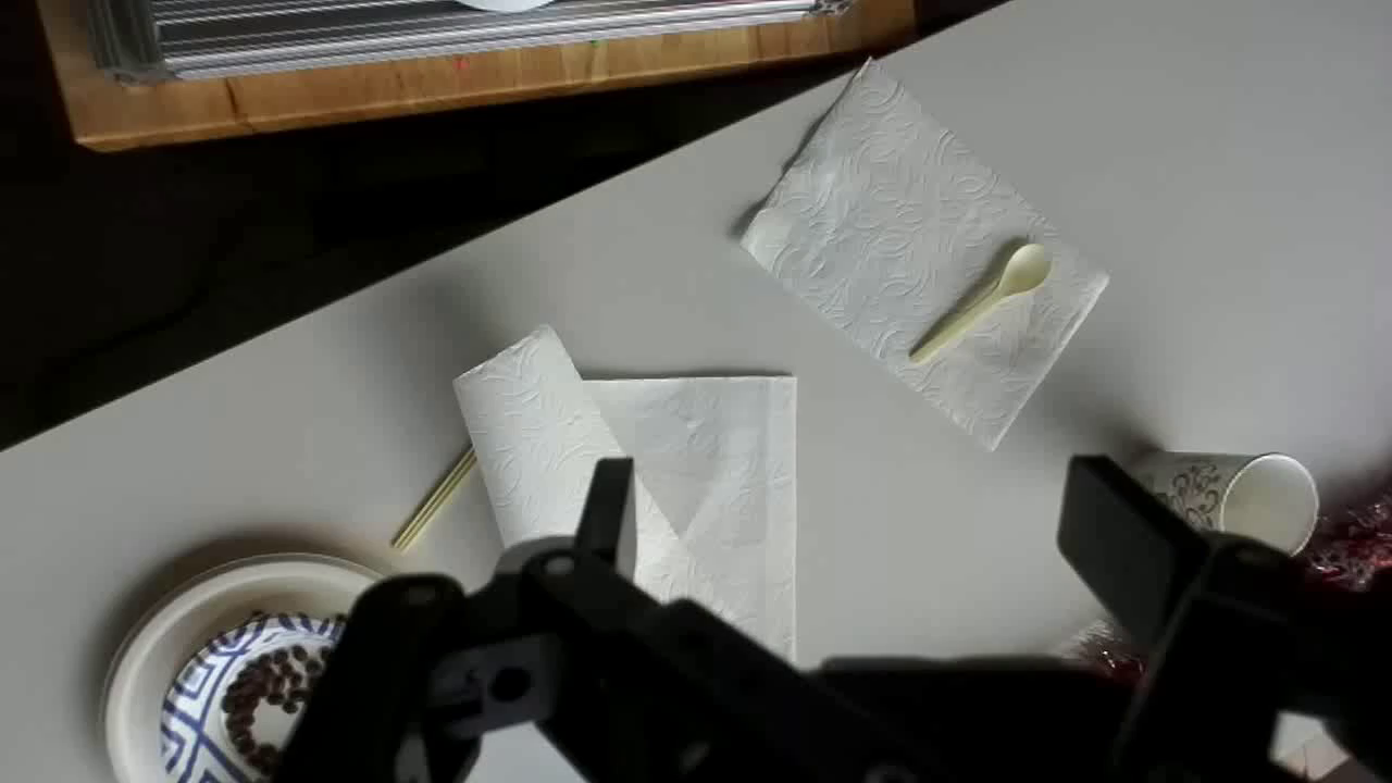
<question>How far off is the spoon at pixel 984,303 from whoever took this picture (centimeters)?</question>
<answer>about 64.5 cm</answer>
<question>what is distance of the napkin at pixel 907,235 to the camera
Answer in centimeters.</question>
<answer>about 62.9 cm</answer>
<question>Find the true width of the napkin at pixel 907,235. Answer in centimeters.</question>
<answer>about 18.1 cm</answer>
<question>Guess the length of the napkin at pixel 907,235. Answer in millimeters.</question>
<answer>about 277 mm</answer>
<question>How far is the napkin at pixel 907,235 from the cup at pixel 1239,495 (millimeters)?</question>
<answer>about 335 mm</answer>
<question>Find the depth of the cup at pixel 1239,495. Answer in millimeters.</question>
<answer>about 634 mm</answer>
